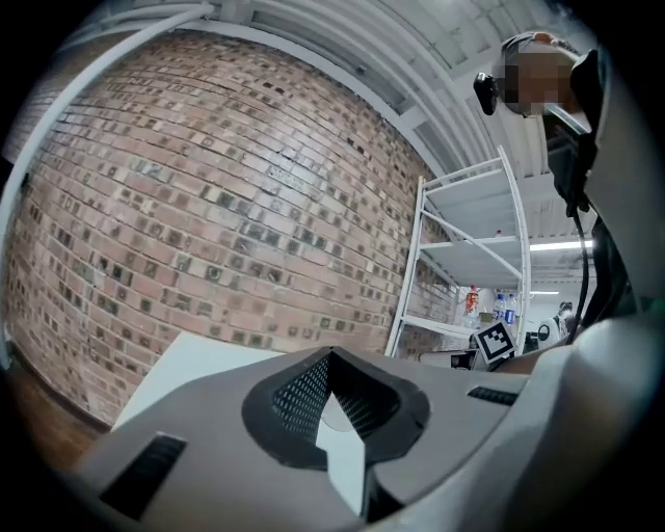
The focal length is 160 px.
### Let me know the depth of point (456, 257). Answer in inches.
Its depth is about 32.3 in.

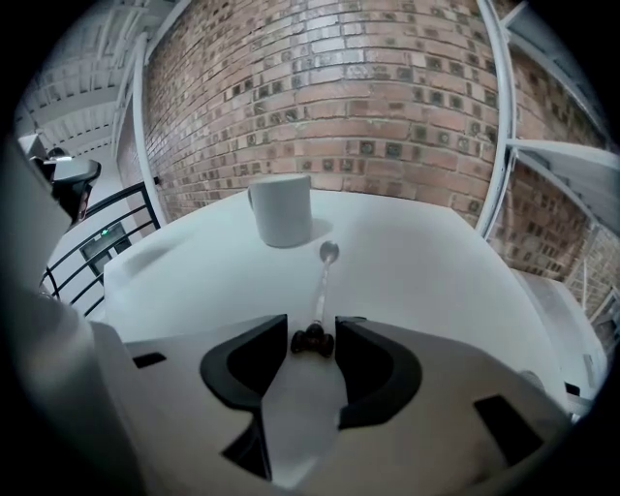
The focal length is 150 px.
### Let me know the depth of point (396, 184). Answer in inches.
Its depth is about 16.4 in.

